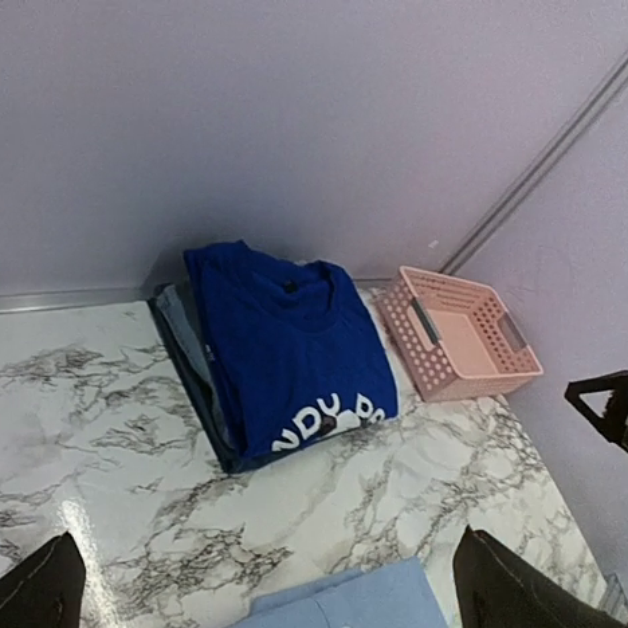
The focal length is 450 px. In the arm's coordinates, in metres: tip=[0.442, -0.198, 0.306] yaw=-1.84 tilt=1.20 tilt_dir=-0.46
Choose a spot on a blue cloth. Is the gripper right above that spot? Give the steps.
Blue cloth: at (299, 368)
Going straight down, the gripper lands at: (105, 622)
Gap right in the picture ≈ 0.143 m
Gap up in the picture ≈ 0.249 m
Picture right, in the arm's axes = (cos(yaw), sin(yaw)) = (cos(-1.84), sin(-1.84)) = (-0.266, -0.964)
Picture up, in the arm's axes = (-sin(yaw), cos(yaw)) = (0.964, -0.266)
Move = gap right · picture right + gap up · picture up = 0.143 · (-0.266, -0.964) + 0.249 · (0.964, -0.266) = (0.202, -0.204) m
New position = tip + move = (0.442, -0.198) + (0.202, -0.204) = (0.644, -0.402) m
Length of the move = √(0.202² + (-0.204)²) = 0.287 m
Lined up (within 0.02 m)? 0.287 ≥ 0.02, so no
